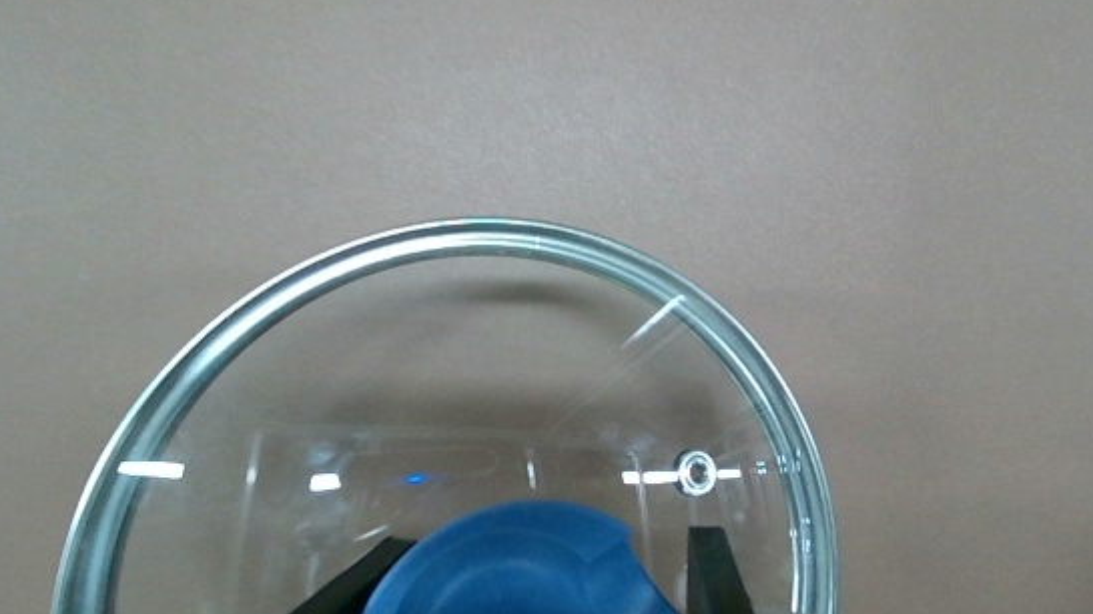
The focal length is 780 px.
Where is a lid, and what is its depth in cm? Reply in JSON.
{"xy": [438, 372], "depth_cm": 25.1}
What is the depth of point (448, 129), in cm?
25.2
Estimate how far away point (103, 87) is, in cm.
24.5
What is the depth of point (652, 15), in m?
0.256
